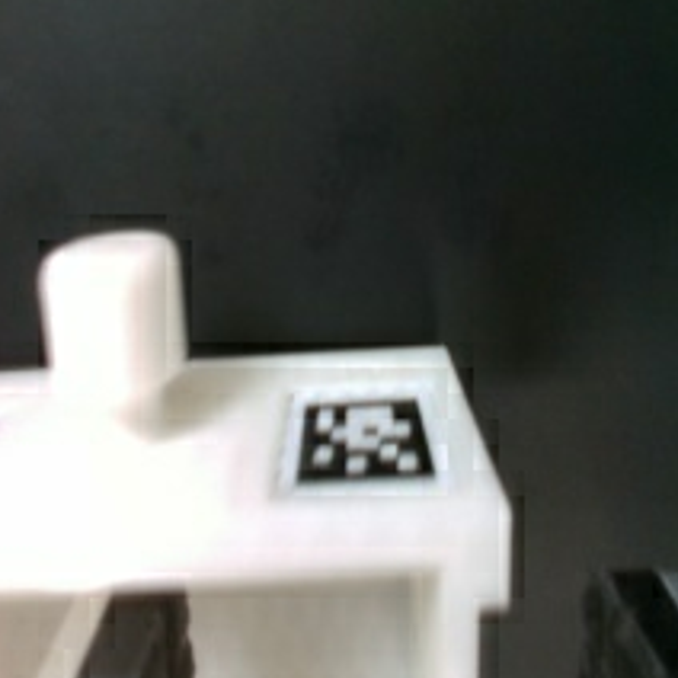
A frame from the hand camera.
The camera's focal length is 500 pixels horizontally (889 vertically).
Could you check if pixel x=551, y=356 is closer to the camera than 7 inches? Format: JSON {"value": true}
I want to know how far pixel x=46, y=20 is from the camera. (Unit: inches) Format: JSON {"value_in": 3.9}
Estimate the distance that separates pixel x=522, y=126 and pixel x=577, y=564. (Unit: inches) Format: JSON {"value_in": 2.3}
What's the range from the camera to pixel x=522, y=126? (Unit: inches) Format: JSON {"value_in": 4.0}
Compare the depth of pixel x=279, y=247 and pixel x=257, y=474. Which is farther? Format: JSON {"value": "pixel x=279, y=247"}
Guess how far pixel x=577, y=564 is from the lens. (Unit: inches) Format: JSON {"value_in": 4.6}
Checking: how far is pixel x=14, y=247 from my camera right now? (Unit: inches) Format: JSON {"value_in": 4.2}
What distance separates pixel x=551, y=356 from pixel x=279, y=247? (Unit: inches) Format: JSON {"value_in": 2.4}
